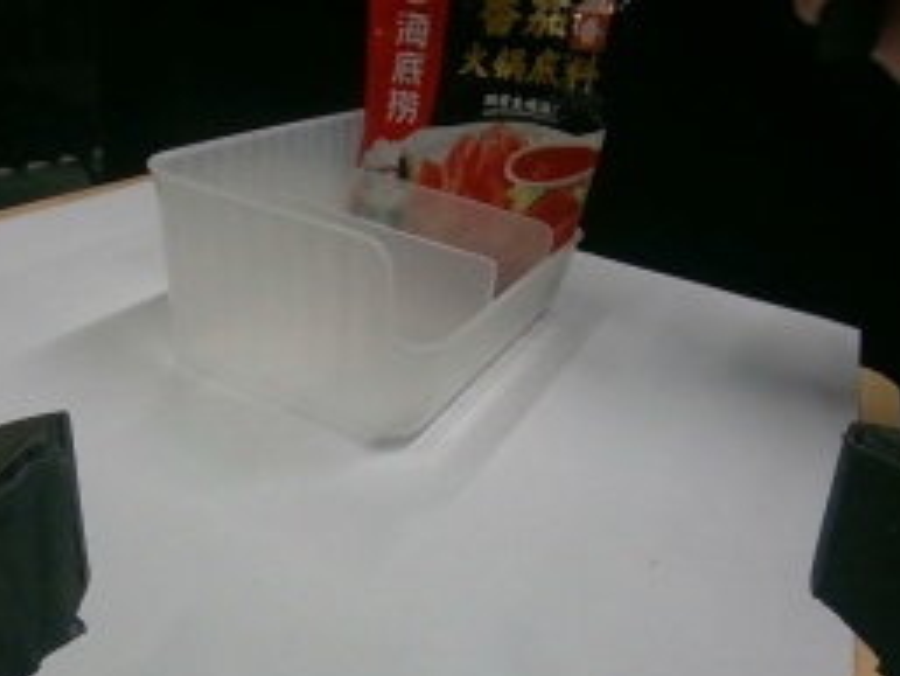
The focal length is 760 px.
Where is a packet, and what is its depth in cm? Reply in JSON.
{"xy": [485, 106], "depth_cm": 41.5}
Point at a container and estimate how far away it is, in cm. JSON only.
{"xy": [337, 313], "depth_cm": 29.3}
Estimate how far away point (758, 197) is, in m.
0.57
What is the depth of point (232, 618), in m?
0.24
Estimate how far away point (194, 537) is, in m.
0.27
